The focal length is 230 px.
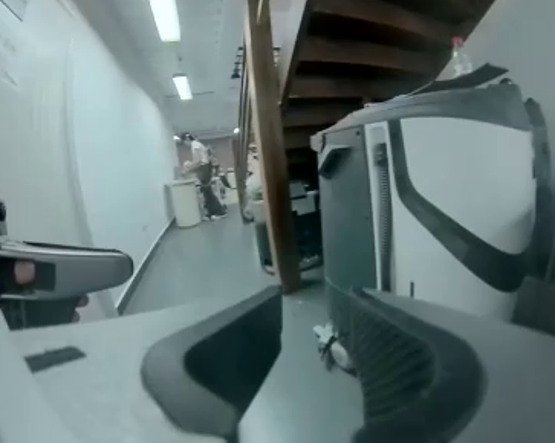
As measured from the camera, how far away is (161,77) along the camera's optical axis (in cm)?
307.7

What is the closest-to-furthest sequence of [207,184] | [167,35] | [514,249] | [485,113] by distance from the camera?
[485,113]
[514,249]
[167,35]
[207,184]

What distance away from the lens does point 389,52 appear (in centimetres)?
112.4

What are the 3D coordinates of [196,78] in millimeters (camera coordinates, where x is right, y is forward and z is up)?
(-1409, 3310, 2273)

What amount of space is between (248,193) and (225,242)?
1143 millimetres

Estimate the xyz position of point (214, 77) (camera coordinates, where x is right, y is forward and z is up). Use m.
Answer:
(-1.110, 3.344, 2.322)

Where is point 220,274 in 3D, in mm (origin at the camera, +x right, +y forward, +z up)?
(-511, 2125, -479)

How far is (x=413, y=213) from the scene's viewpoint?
49.8 cm

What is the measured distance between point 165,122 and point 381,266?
14.455 ft

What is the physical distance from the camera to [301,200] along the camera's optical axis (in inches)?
69.66

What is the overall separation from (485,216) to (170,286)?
2.203m

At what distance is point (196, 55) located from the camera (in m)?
2.631

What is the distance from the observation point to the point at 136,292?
76.16 inches

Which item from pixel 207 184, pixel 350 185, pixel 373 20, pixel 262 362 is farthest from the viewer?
pixel 207 184

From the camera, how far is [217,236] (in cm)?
317.2

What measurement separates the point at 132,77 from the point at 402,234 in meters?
3.160

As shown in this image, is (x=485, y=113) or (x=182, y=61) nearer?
(x=485, y=113)

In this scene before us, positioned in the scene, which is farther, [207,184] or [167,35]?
[207,184]

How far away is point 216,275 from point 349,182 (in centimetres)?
173.1

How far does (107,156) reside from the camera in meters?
1.766

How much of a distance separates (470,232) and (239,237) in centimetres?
273.8

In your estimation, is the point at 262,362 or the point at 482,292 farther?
the point at 482,292

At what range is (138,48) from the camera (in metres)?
2.185
